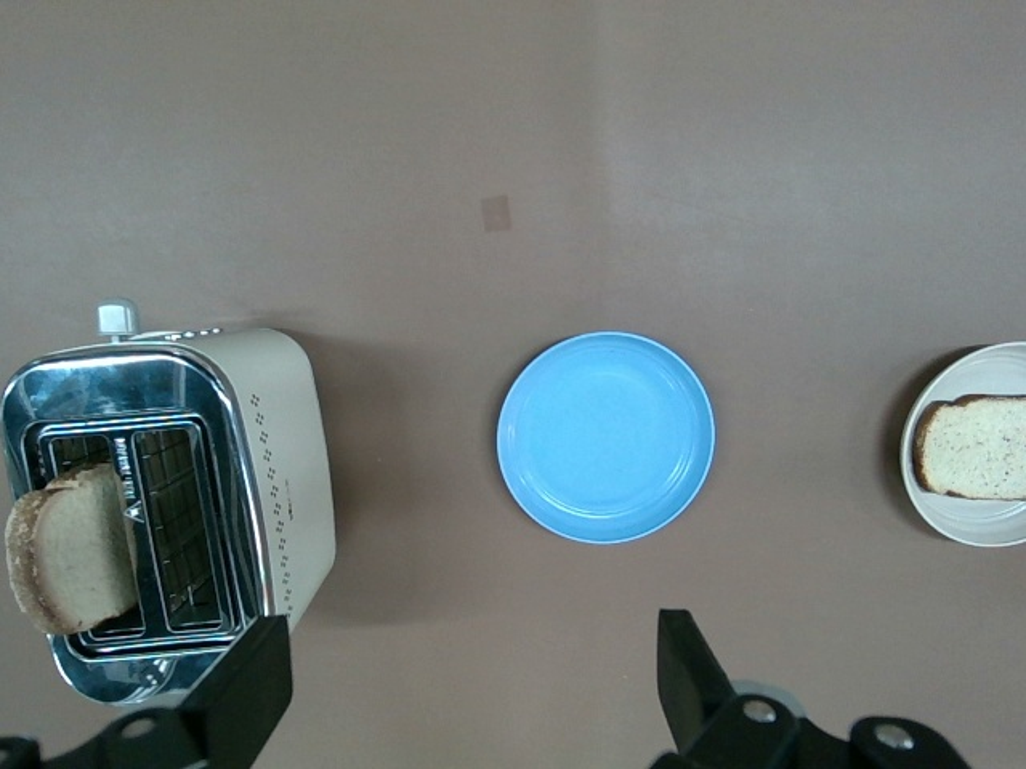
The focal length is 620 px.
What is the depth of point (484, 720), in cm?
63.5
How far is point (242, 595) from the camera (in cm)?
41.5
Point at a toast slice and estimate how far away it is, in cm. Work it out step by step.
Location: (66, 550)
Edge pixels: (59, 478), (79, 631)
Apparent span = sqrt((79 - 59)**2 + (631 - 478)**2) = 154 px
True span ~ 9.6 cm
Depth = focal length * true span / apparent span = 620 * 9.6 / 154 = 38.6 cm
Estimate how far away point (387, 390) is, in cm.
57.4
